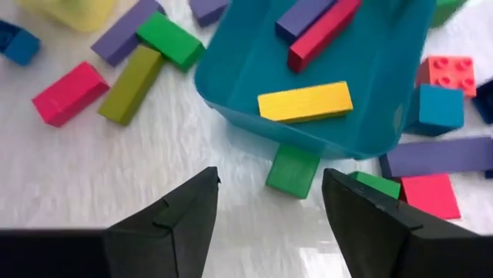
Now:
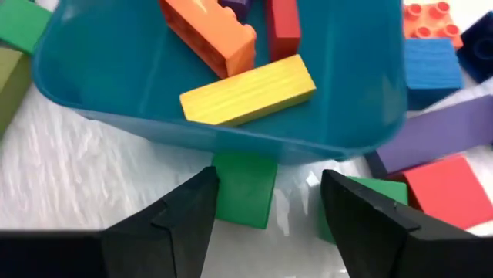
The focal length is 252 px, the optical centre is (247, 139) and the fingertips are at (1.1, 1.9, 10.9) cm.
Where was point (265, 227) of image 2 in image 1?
[305, 199]
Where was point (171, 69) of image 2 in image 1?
[254, 75]
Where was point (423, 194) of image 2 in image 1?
[412, 194]
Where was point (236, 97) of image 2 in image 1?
[296, 104]
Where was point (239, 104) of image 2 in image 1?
[297, 109]
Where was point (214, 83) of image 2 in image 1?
[283, 91]
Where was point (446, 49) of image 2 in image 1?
[456, 96]
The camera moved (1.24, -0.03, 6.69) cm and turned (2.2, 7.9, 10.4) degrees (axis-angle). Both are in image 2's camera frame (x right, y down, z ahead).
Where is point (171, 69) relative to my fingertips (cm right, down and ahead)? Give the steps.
Match in image 1: (254, 75)
Lens distortion: small
Without the rotation = (254, 75) rotated by (-2.2, -7.9, -10.4) degrees = (209, 88)
Parallax in x = 209 - 171 = 38 px
Pixels from centre = 209 - 247 = -38 px
Depth = (focal length · move right - pixels from centre · move ahead) / parallax = (252 · 1.24 - (-38) · 6.69) / 38 = (312.48 - (-254.22)) / 38 = 566.7 / 38 = 14.9 cm
Right of the camera = (x - centre x) · depth / focal length = (171 - 247) · 14.9 / 252 = -4.5 cm
Down from the camera = (y - centre y) · depth / focal length = (69 - 139) · 14.9 / 252 = -4.1 cm
From the fingertips = (right, down, depth) - fingertips = (-4.5, -4.1, 14.9) - (1.1, 1.9, 10.9) = (-5.6, -6.0, 4.0) cm
Would closing now pinch that exact spot? no
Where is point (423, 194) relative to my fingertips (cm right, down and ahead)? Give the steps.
Match in image 1: (412, 194)
Lens distortion: small
Without the rotation = (412, 194) rotated by (-2.2, -7.9, -10.4) degrees = (375, 174)
Parallax in x = 375 - 423 = -48 px
Pixels from centre = 375 - 247 = 128 px
Depth = (focal length · move right - pixels from centre · move ahead) / parallax = (252 · 1.24 - 128 · 6.69) / (-48) = (312.48 - 856.32) / (-48) = -543.84 / (-48) = 11.3 cm
Right of the camera = (x - centre x) · depth / focal length = (423 - 247) · 11.3 / 252 = 7.9 cm
Down from the camera = (y - centre y) · depth / focal length = (194 - 139) · 11.3 / 252 = 2.5 cm
From the fingertips = (right, down, depth) - fingertips = (7.9, 2.5, 11.3) - (1.1, 1.9, 10.9) = (6.8, 0.6, 0.4) cm
Would closing now pinch that exact spot? no
